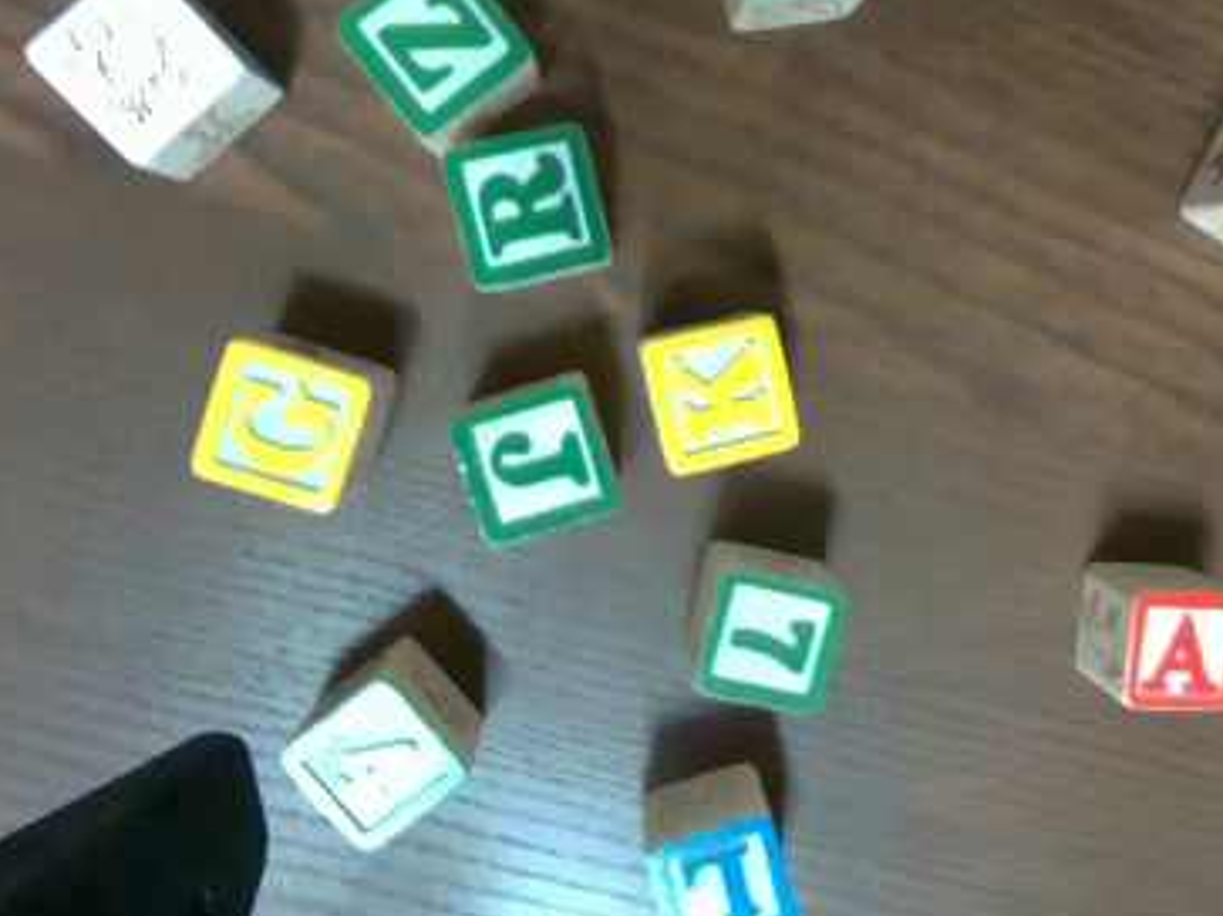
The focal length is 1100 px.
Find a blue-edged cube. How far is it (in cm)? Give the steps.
Location: (722, 887)
Edges: (654, 881), (780, 845)
Span in the image = sqrt((780 - 654)**2 + (881 - 845)**2) = 131 px
True span ~ 3.0 cm
Depth = focal length * true span / span in the image = 1100 * 3.0 / 131 = 25.2 cm
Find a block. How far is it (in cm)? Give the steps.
Location: (139, 58)
Edges: (96, 129), (210, 15)
Span in the image = sqrt((210 - 96)**2 + (129 - 15)**2) = 161 px
True span ~ 3.2 cm
Depth = focal length * true span / span in the image = 1100 * 3.2 / 161 = 21.9 cm
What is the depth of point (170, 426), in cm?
25.0
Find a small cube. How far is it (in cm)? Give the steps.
Location: (379, 756)
Edges: (331, 692), (439, 799)
Span in the image = sqrt((439 - 331)**2 + (799 - 692)**2) = 152 px
True span ~ 3.3 cm
Depth = focal length * true span / span in the image = 1100 * 3.3 / 152 = 23.9 cm
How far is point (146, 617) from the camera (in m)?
0.253
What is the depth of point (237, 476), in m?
0.225
